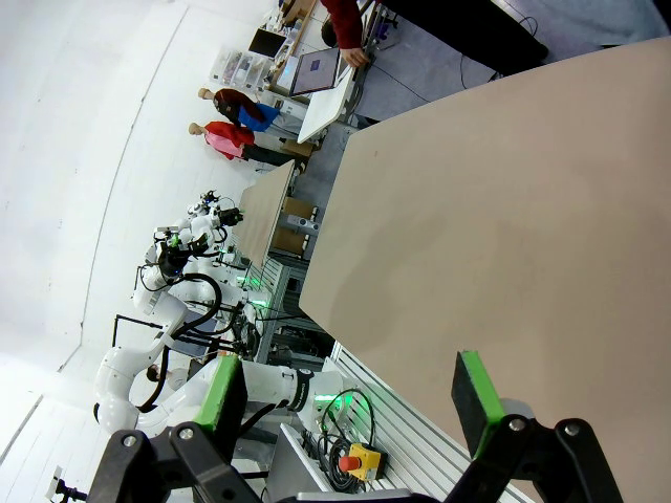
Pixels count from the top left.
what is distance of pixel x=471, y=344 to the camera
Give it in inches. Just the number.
20.5
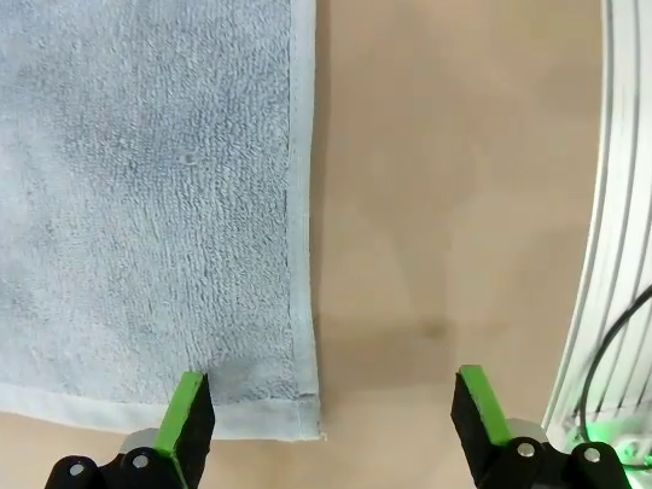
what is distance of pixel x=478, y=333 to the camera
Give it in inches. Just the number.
6.1
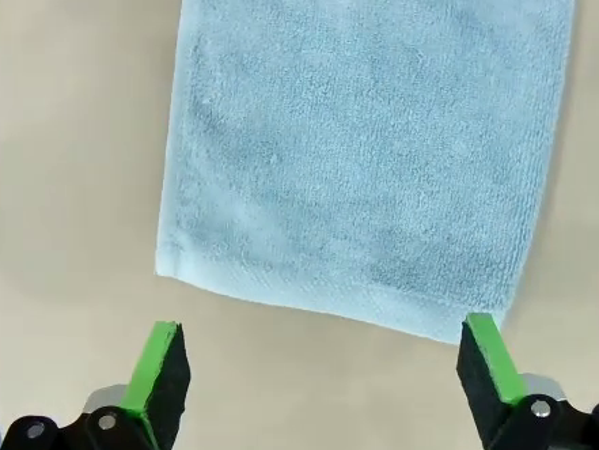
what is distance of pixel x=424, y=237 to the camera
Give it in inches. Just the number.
8.8
